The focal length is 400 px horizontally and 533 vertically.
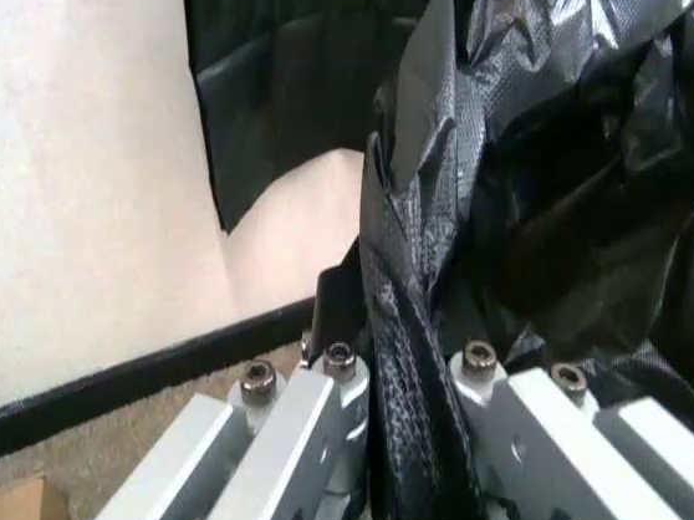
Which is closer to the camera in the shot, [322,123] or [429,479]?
[429,479]

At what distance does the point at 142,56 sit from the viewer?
33.5 cm

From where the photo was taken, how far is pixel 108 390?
47.1 cm

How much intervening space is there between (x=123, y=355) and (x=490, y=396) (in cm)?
48.0

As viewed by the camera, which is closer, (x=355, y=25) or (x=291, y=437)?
(x=291, y=437)

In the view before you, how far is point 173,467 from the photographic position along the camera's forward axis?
0.224 ft

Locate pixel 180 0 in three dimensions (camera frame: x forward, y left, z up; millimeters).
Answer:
(331, 136, 160)

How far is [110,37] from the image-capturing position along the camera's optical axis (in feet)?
1.05

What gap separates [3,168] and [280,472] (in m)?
0.39

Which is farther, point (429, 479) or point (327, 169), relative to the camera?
point (327, 169)

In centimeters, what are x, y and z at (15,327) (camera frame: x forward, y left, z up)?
(39.4, 32.4, -5.0)

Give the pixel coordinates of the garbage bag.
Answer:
(551,148)

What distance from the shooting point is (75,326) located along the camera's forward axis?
1.379 feet

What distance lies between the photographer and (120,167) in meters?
0.37

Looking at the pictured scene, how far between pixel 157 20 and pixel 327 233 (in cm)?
26.1

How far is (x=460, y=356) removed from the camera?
0.308 ft

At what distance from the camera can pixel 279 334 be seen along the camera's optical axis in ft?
1.82

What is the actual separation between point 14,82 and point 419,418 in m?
0.37
